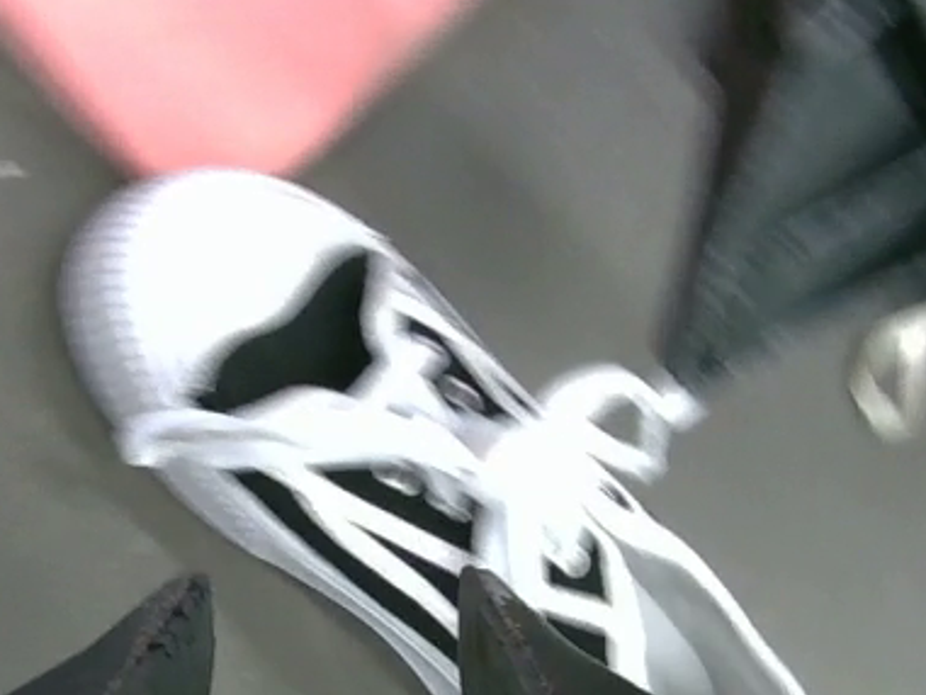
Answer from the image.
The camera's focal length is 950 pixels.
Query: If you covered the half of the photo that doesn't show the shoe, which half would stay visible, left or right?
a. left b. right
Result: a
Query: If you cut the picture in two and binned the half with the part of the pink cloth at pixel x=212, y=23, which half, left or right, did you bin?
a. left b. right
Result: a
